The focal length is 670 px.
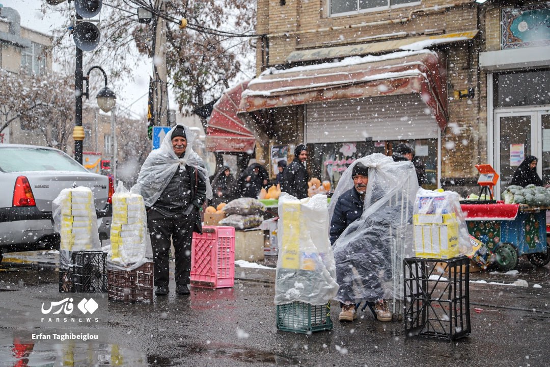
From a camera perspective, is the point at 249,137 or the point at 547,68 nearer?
the point at 547,68

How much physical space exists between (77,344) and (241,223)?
21.5ft

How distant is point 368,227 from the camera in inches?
258

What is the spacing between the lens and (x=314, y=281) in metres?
5.90

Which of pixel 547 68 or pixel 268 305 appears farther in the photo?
pixel 547 68

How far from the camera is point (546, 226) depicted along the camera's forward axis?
11.8 meters

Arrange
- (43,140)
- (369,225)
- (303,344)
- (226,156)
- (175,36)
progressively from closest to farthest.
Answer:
(303,344) → (369,225) → (175,36) → (43,140) → (226,156)

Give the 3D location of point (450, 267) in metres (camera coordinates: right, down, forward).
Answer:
(1.49, 0.71, 5.67)

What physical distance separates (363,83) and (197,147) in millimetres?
56213

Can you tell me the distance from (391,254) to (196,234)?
3340mm

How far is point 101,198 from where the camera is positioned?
33.6 feet

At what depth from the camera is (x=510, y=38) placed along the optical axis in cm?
1402

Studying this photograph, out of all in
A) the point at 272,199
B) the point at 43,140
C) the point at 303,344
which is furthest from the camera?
the point at 43,140

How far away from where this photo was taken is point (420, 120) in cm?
1525

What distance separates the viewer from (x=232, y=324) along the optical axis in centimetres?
638

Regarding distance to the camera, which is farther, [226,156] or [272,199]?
[226,156]

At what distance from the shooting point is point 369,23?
15969 mm

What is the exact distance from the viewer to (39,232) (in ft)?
31.0

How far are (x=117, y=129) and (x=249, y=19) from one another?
116 ft

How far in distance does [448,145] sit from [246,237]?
18.6 feet

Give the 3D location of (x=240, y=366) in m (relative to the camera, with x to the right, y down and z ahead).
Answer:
(-0.25, 1.30, 4.77)

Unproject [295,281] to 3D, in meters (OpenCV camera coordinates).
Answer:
(0.18, 0.87, 5.96)

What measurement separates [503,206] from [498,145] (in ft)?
16.0
